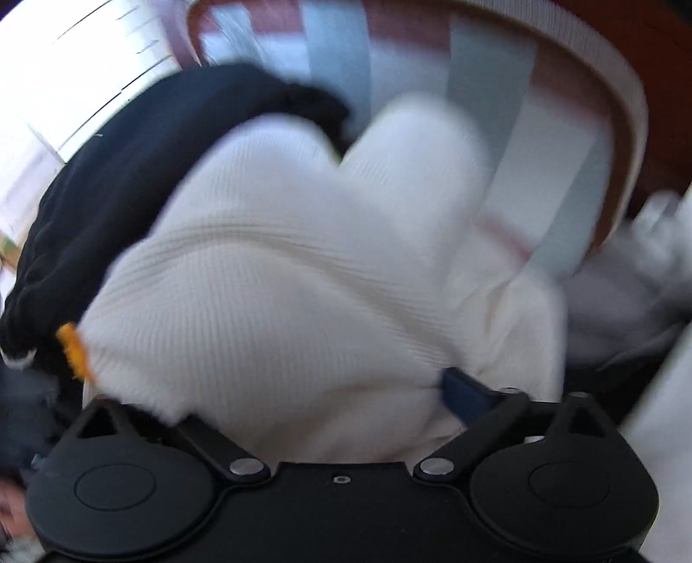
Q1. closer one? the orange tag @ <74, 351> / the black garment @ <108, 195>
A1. the orange tag

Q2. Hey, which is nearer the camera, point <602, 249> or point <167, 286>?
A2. point <167, 286>

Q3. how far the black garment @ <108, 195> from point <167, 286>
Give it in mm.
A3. ~162 mm

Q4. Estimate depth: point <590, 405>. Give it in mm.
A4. ~68 mm

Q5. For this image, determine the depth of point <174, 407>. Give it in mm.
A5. ~75 mm

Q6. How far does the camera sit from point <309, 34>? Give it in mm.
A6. ~214 mm

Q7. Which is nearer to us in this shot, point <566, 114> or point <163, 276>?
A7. point <163, 276>

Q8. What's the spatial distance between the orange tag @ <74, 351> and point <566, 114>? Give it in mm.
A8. ~301 mm

